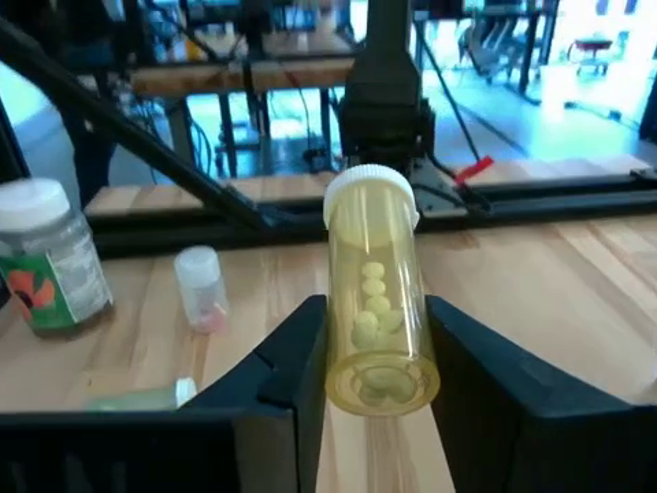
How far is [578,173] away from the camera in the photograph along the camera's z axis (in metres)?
0.567

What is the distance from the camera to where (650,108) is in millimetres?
2884

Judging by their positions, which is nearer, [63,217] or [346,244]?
[346,244]

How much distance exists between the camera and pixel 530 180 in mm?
535

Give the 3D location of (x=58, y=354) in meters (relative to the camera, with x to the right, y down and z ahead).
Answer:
(-0.204, 0.081, 0.340)

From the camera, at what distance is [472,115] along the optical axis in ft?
11.515

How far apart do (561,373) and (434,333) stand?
28mm

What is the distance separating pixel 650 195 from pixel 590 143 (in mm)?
2879

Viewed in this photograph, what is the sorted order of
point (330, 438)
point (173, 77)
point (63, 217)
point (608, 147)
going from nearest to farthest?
1. point (330, 438)
2. point (63, 217)
3. point (173, 77)
4. point (608, 147)

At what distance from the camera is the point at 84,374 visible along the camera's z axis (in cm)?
32.2

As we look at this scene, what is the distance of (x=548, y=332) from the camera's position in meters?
0.338

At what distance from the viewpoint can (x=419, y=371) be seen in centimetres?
8.4

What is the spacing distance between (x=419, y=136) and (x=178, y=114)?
1135 millimetres

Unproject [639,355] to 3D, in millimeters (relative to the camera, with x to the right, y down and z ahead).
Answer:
(226, 79, 313)

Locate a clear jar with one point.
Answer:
(41, 260)

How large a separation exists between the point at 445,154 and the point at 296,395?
2.995m

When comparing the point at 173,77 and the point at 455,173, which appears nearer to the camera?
the point at 455,173

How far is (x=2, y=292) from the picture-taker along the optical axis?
0.397 meters
